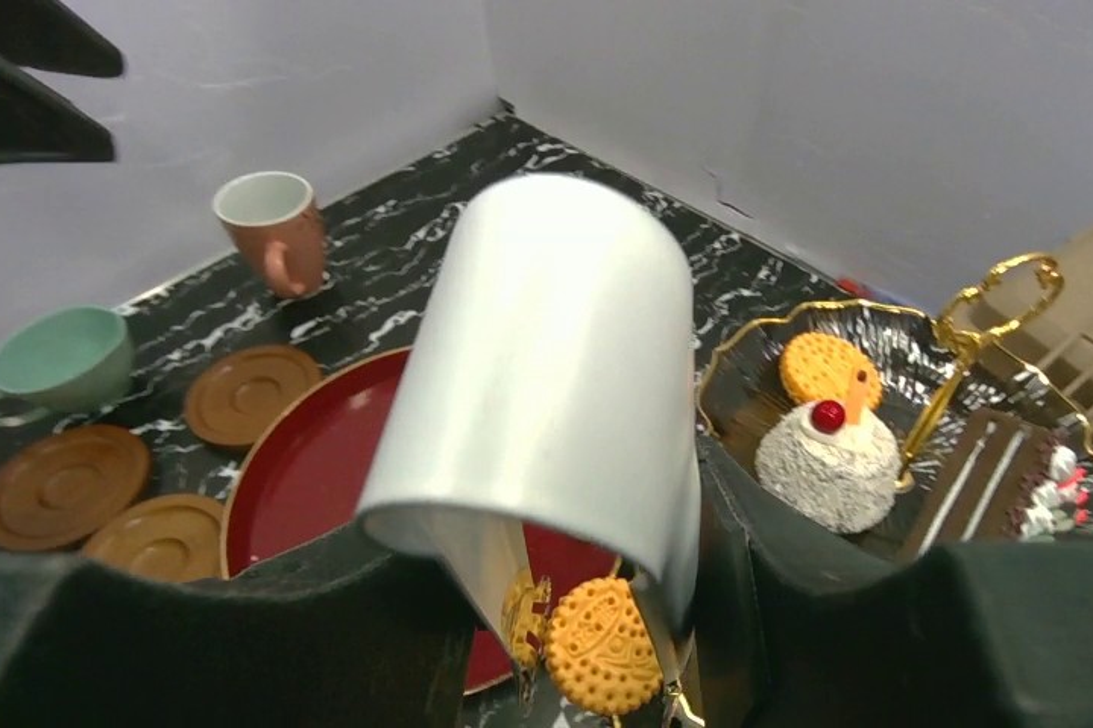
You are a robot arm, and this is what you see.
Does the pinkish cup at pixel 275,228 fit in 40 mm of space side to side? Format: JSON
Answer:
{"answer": false}
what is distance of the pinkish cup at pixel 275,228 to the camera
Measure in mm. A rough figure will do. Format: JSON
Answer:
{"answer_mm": 571}
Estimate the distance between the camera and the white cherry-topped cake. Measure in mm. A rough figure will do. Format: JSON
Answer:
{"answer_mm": 249}
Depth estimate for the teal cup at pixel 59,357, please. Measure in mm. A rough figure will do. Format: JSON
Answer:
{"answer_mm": 543}
